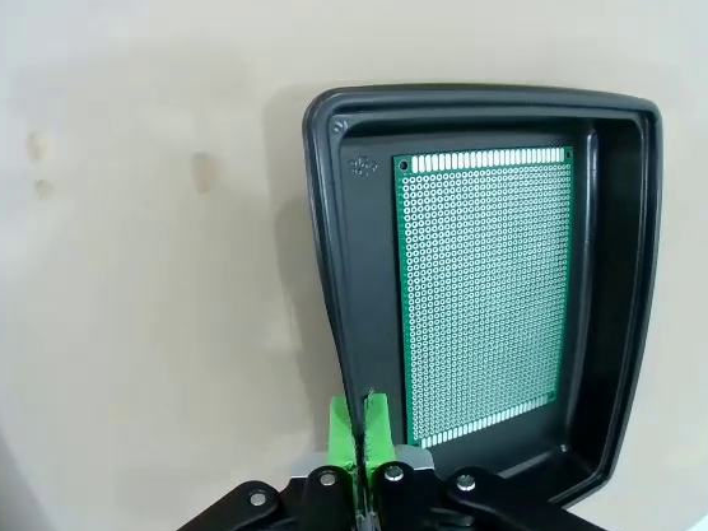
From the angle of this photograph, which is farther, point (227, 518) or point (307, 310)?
point (307, 310)

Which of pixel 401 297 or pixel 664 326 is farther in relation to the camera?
pixel 664 326

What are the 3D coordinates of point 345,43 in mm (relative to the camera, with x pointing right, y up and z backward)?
(-3, 70, -135)

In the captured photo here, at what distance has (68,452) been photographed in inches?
5.51

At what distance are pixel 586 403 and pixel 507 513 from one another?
0.121 metres

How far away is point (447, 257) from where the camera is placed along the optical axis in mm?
147

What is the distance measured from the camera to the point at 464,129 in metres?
0.135

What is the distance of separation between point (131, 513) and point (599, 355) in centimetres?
20.4

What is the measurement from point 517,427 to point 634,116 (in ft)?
0.431

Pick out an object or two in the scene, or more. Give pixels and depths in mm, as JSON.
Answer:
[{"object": "ESD tray", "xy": [346, 294], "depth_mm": 118}, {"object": "BCB", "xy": [484, 294], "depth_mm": 155}]

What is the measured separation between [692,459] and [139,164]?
414mm

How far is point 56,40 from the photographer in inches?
4.28

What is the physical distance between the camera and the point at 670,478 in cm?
27.3

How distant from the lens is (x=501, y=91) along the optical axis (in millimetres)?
118

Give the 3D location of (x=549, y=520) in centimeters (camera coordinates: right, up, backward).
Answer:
(4.0, -5.2, -7.8)

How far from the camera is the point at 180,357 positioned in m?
0.145

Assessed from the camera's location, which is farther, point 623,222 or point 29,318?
point 623,222

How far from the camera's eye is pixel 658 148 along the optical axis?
0.136 m
